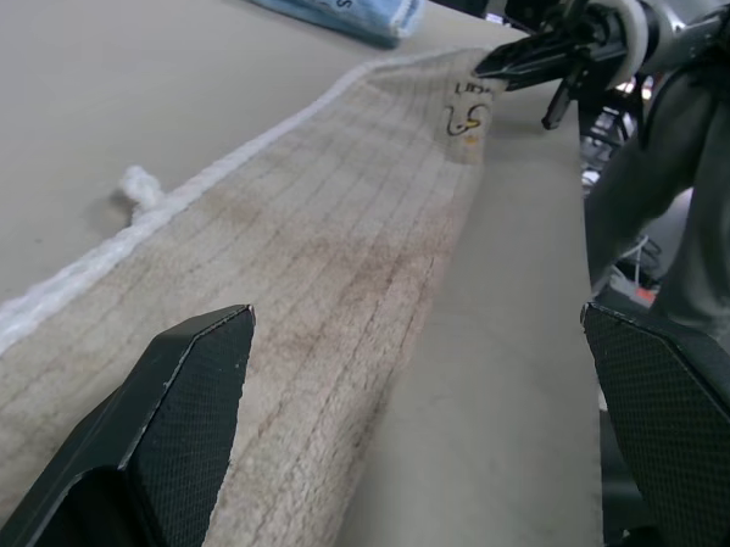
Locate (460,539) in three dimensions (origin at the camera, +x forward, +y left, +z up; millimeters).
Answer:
(125, -25, -71)

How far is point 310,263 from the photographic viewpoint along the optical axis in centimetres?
18.4

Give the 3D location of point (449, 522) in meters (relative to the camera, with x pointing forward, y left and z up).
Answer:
(0.128, -0.023, -0.068)

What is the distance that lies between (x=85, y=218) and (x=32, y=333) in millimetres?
63

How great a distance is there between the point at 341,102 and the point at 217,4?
22.0cm

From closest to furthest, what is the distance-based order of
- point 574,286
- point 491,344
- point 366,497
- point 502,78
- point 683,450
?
point 683,450 < point 366,497 < point 491,344 < point 574,286 < point 502,78

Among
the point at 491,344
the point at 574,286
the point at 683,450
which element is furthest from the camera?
the point at 574,286

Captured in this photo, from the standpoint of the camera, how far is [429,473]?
0.450 feet

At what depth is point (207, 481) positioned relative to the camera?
75 millimetres

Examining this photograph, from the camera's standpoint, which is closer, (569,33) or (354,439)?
(354,439)

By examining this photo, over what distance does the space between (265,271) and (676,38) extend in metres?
0.364

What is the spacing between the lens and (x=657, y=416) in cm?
7.3

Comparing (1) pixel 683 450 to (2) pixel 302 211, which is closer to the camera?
(1) pixel 683 450

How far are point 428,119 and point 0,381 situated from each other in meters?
0.276

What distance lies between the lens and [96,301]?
14.7cm

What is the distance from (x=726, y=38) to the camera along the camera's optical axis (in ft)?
1.250

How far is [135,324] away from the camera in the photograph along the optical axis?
0.467ft

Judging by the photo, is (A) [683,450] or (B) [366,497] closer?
(A) [683,450]

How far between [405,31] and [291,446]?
0.429m

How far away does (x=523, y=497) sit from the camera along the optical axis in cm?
13.9

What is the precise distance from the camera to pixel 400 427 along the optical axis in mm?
145

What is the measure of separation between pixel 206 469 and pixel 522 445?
0.112m

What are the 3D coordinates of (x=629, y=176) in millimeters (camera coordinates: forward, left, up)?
(878, -493, 182)
